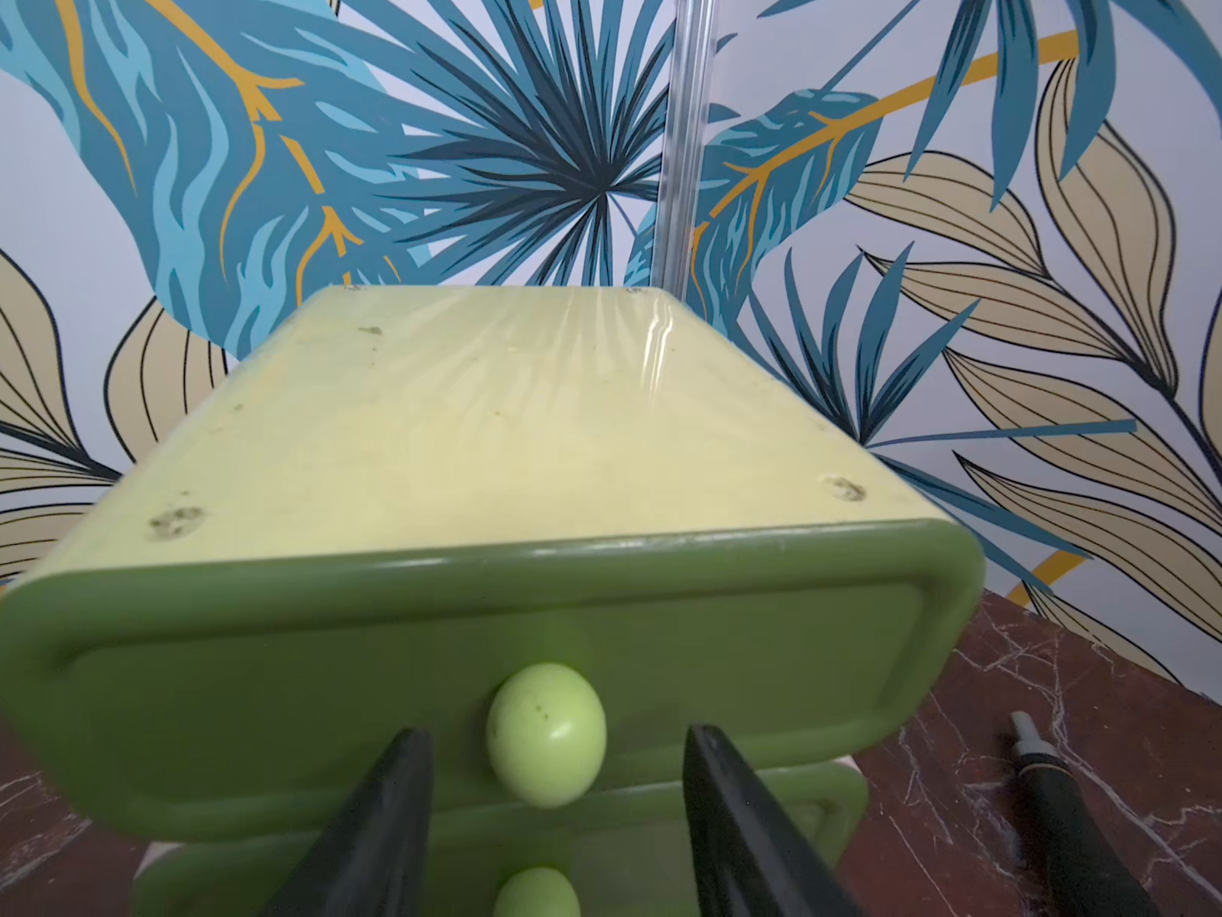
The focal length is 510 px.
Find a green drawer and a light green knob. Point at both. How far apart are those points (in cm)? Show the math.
Green drawer: at (615, 838), depth ≈ 13.4 cm
Light green knob: at (544, 724), depth ≈ 9.5 cm
Difference across the image ≈ 5.1 cm
Depth difference = 13.4 - 9.5 = 3.9 cm
Distance = √(difference across the image² + depth difference²) = √(5.1² + 3.9²) = 6.4 cm
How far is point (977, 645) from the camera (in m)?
0.38
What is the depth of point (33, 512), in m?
0.36
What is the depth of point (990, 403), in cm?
44.9
